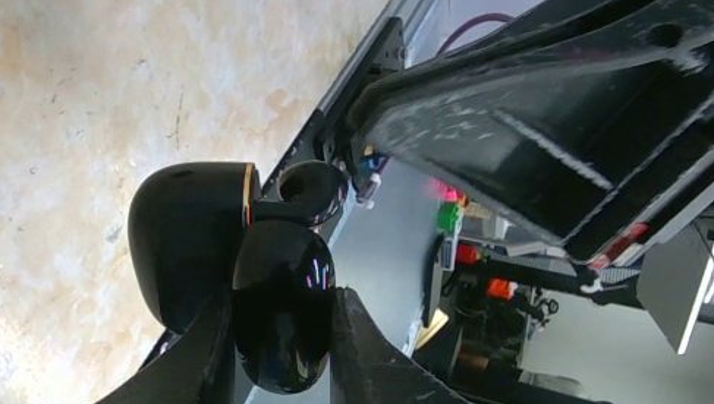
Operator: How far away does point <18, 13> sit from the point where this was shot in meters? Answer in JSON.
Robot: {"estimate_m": 0.210}
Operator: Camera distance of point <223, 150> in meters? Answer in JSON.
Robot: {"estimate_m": 0.362}
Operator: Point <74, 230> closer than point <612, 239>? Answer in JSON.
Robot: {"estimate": false}
